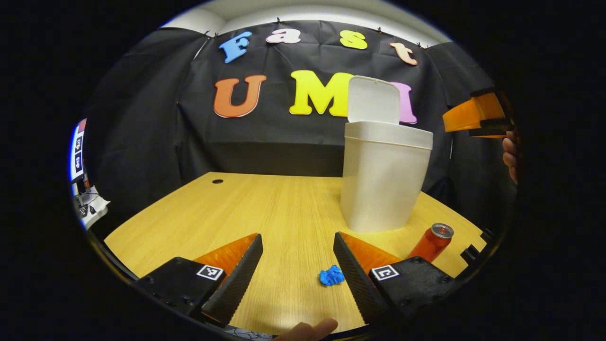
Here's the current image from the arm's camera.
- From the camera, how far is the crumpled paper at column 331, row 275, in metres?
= 0.172
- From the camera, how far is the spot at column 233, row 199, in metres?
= 0.428
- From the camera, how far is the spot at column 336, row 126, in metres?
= 0.664
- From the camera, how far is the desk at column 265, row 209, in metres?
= 0.390
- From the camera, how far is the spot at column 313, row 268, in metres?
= 0.202
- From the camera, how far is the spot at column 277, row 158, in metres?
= 0.687
